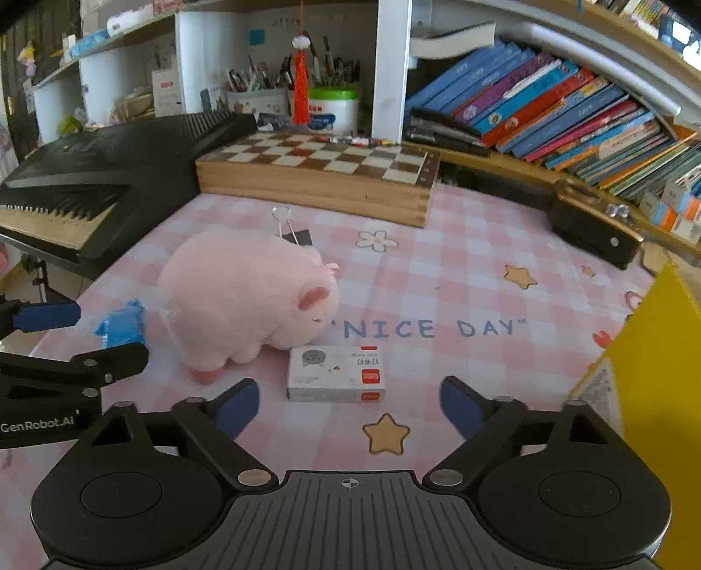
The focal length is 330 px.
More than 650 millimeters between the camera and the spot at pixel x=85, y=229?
no

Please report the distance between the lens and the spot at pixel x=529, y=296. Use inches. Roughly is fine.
It's about 10 inches away.

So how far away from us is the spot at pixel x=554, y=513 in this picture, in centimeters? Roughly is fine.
Somewhere near 4 centimeters.

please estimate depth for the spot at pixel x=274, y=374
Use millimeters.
Estimated at 193 millimeters.

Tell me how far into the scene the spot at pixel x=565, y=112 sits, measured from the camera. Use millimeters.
The spot at pixel x=565, y=112 sits about 356 millimeters away.

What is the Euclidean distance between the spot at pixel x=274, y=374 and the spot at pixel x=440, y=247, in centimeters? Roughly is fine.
Around 20 centimeters.

